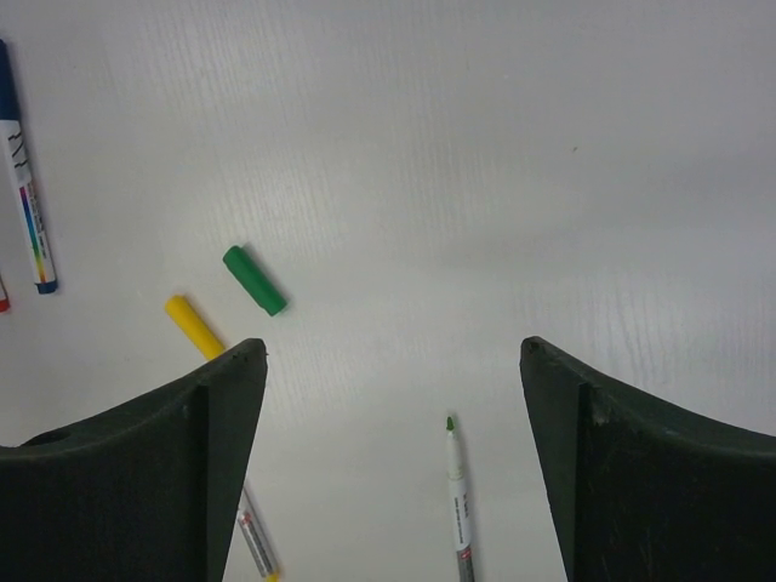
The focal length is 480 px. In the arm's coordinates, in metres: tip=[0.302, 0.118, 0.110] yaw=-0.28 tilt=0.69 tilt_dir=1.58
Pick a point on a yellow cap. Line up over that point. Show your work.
Yellow cap: pixel (178, 308)
Spot straight below the gripper: (438, 285)
Error right in the image ≈ -0.147 m
Error up in the image ≈ -0.018 m
Image right, in the arm's axes = (cos(yaw), sin(yaw)) = (cos(-0.28), sin(-0.28)) = (0.961, -0.276)
Image up, in the arm's axes = (-sin(yaw), cos(yaw)) = (0.276, 0.961)
Move = error right * image right + error up * image up = -0.147 * (0.961, -0.276) + (-0.018) * (0.276, 0.961) = (-0.146, 0.023) m
Goal = tip + move = (0.302, 0.118) + (-0.146, 0.023) = (0.156, 0.141) m
Distance to move = sqrt((-0.146)^2 + 0.023^2) = 0.148 m
Lined up before moving (within 0.02 m)? 0.148 >= 0.02, so no
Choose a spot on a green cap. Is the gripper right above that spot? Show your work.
Green cap: pixel (240, 266)
Spot straight below the gripper: (438, 285)
Error right in the image ≈ -0.104 m
Error up in the image ≈ 0.008 m
Image right, in the arm's axes = (cos(yaw), sin(yaw)) = (cos(-0.28), sin(-0.28)) = (0.961, -0.276)
Image up, in the arm's axes = (-sin(yaw), cos(yaw)) = (0.276, 0.961)
Move = error right * image right + error up * image up = -0.104 * (0.961, -0.276) + 0.008 * (0.276, 0.961) = (-0.098, 0.036) m
Goal = tip + move = (0.302, 0.118) + (-0.098, 0.036) = (0.204, 0.154) m
Distance to move = sqrt((-0.098)^2 + 0.036^2) = 0.104 m
Lined up (within 0.02 m)? 0.104 >= 0.02, so no
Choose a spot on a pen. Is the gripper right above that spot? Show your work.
Pen: pixel (15, 152)
Spot straight below the gripper: (438, 285)
Error right in the image ≈ -0.238 m
Error up in the image ≈ 0.069 m
Image right, in the arm's axes = (cos(yaw), sin(yaw)) = (cos(-0.28), sin(-0.28)) = (0.961, -0.276)
Image up, in the arm's axes = (-sin(yaw), cos(yaw)) = (0.276, 0.961)
Move = error right * image right + error up * image up = -0.238 * (0.961, -0.276) + 0.069 * (0.276, 0.961) = (-0.210, 0.132) m
Goal = tip + move = (0.302, 0.118) + (-0.210, 0.132) = (0.092, 0.250) m
Distance to move = sqrt((-0.210)^2 + 0.132^2) = 0.248 m
Lined up (within 0.02 m)? 0.248 >= 0.02, so no
